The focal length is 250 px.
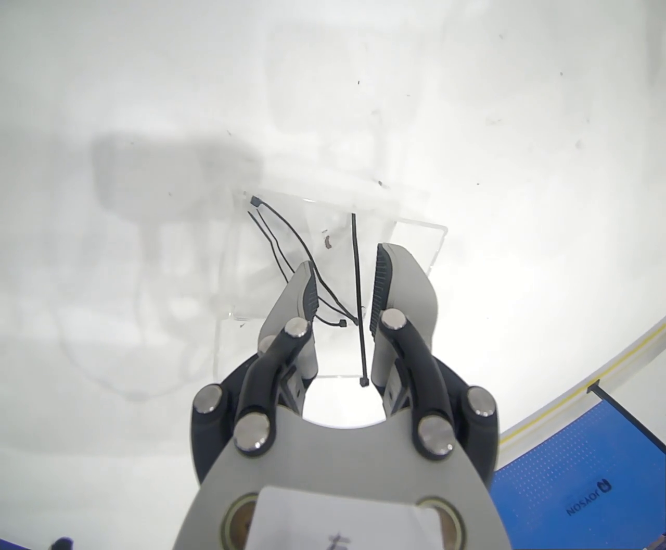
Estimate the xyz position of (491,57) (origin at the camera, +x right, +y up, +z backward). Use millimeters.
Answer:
(78, 105, -116)

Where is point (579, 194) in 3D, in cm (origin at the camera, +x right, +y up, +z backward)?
(17.9, 5.3, -17.2)

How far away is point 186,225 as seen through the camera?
0.384 feet

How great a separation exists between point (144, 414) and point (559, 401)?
10.289ft

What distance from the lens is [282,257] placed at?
13.7cm

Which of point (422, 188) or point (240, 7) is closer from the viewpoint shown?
point (240, 7)

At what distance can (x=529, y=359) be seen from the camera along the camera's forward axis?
0.260 m

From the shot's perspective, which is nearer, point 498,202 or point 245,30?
point 245,30

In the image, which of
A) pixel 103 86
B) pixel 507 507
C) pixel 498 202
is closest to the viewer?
pixel 103 86

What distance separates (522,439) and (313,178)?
3239mm

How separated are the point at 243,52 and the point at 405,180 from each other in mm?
95

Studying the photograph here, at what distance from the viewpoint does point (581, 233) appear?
19.2 centimetres

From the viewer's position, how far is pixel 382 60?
0.106 metres

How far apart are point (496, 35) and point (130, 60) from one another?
165 millimetres

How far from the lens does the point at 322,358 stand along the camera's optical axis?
7.12 inches

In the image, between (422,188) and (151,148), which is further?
(422,188)

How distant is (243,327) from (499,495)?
10.161 ft

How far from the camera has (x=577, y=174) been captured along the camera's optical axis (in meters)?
0.163

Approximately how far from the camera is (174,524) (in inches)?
9.56

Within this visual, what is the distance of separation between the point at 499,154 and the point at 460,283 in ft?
0.287

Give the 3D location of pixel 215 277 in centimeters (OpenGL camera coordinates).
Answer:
(-6.6, -0.6, -13.3)

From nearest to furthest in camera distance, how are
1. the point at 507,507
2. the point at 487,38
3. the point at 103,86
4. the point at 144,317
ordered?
1. the point at 103,86
2. the point at 487,38
3. the point at 144,317
4. the point at 507,507

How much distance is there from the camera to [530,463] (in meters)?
2.066
